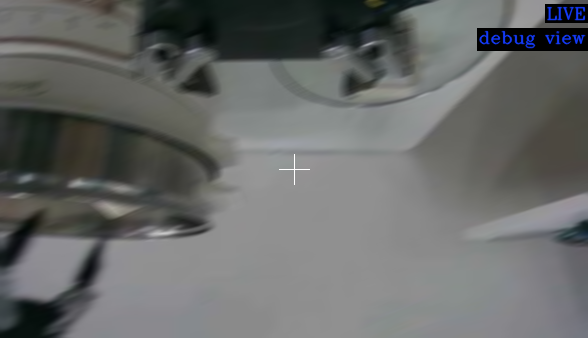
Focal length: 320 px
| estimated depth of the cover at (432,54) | 42.3 centimeters. |
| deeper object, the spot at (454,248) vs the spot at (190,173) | The spot at (454,248). |
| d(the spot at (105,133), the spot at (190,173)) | 9.3 centimeters. |
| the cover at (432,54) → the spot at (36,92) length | 44.1 centimeters. |
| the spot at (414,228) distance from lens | 69.9 centimeters. |
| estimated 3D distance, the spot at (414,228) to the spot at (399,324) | 19.8 centimeters. |
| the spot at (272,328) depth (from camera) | 62.8 centimeters. |
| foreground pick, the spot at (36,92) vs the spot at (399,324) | The spot at (36,92). |
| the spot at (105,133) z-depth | 27.7 centimeters. |
